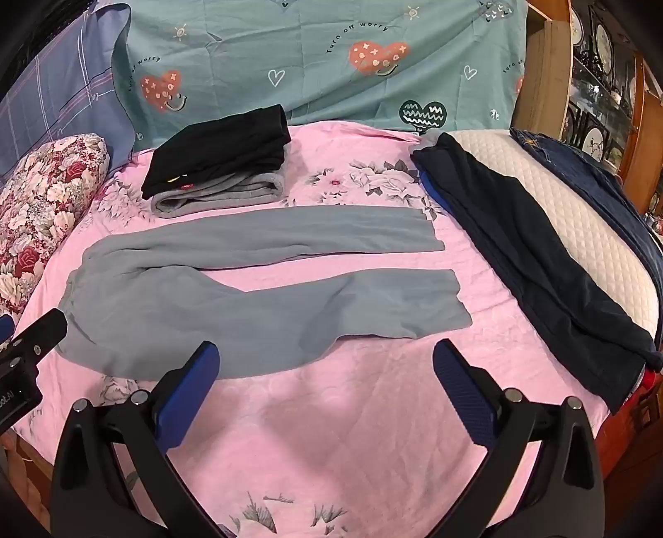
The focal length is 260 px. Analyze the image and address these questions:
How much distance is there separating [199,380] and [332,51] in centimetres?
70.9

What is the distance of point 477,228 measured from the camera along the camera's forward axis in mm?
386

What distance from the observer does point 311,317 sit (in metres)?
0.269

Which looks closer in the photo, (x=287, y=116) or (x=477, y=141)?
(x=477, y=141)

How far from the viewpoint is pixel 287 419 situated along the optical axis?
19.0cm

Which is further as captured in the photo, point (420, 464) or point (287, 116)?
point (287, 116)

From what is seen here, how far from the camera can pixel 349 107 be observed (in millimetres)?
585

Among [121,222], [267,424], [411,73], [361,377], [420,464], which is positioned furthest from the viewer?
[411,73]

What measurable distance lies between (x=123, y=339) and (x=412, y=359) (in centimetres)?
33.6

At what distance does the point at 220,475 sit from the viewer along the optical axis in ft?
0.464

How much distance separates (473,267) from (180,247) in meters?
0.442

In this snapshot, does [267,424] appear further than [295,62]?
No

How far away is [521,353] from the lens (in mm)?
230

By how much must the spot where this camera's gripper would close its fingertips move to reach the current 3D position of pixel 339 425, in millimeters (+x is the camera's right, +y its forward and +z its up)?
(8, 57, -94)

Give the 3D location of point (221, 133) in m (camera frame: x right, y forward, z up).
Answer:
(-0.192, 0.384, 0.246)

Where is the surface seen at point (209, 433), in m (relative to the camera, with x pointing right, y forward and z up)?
(-0.103, 0.170, -0.141)

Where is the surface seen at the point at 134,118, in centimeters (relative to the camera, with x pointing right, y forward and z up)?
(-60.8, 51.5, 47.5)

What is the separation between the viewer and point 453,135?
1.741 ft

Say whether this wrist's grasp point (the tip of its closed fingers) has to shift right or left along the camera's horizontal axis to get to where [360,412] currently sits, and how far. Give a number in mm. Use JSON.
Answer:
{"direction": "right", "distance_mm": 27}

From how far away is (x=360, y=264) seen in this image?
0.336 metres

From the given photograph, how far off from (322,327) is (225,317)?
10.6 cm

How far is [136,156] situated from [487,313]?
2.912 feet

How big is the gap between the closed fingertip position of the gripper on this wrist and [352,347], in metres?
0.127

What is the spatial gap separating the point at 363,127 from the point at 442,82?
304mm

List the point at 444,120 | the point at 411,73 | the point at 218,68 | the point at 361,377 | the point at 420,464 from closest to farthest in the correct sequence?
the point at 420,464
the point at 361,377
the point at 218,68
the point at 411,73
the point at 444,120

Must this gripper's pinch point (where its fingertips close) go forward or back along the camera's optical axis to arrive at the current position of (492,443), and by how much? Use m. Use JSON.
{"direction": "back", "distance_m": 0.077}

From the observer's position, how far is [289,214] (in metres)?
0.394
